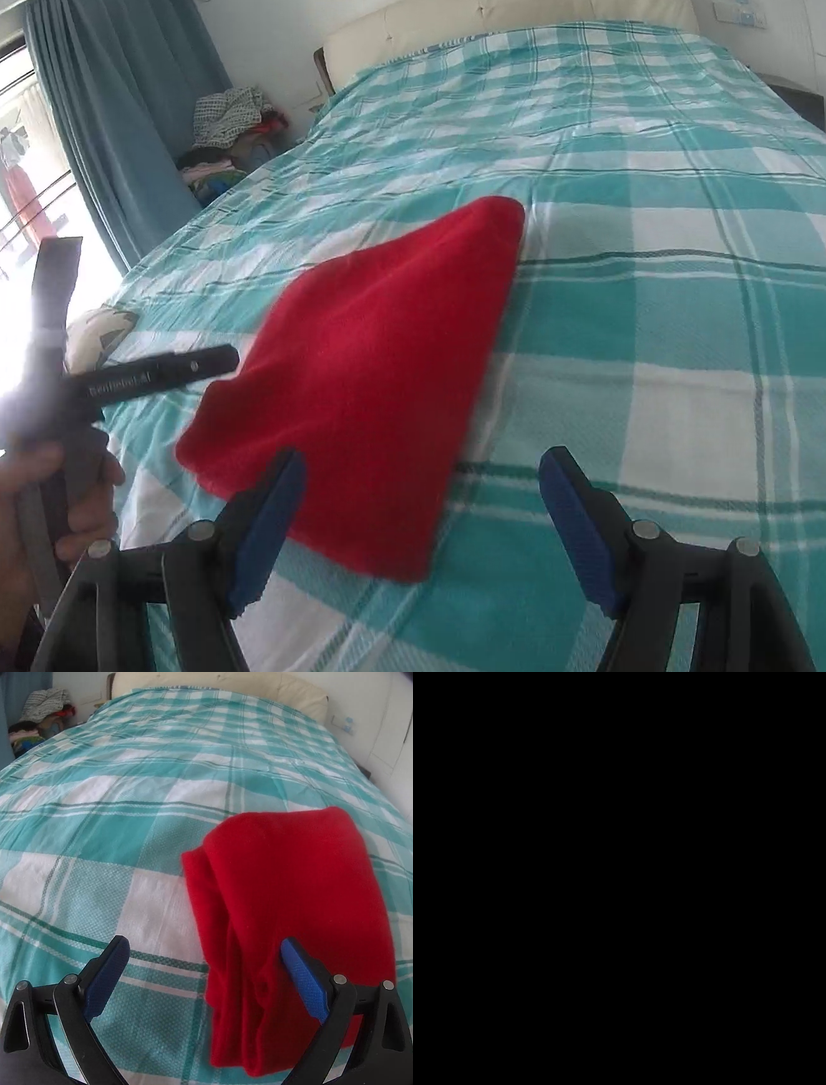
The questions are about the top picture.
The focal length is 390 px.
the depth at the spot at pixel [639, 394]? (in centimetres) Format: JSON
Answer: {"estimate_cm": 17.3}
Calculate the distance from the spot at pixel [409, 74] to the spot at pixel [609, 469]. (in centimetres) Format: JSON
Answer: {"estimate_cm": 149.9}
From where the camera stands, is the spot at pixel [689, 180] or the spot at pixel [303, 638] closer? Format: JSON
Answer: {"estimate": "spot at pixel [303, 638]"}
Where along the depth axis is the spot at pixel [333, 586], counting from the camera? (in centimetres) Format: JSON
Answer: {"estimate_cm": 15.5}
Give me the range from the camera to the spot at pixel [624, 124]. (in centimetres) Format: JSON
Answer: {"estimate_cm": 45.7}
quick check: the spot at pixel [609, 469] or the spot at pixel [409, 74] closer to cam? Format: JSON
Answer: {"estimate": "spot at pixel [609, 469]"}
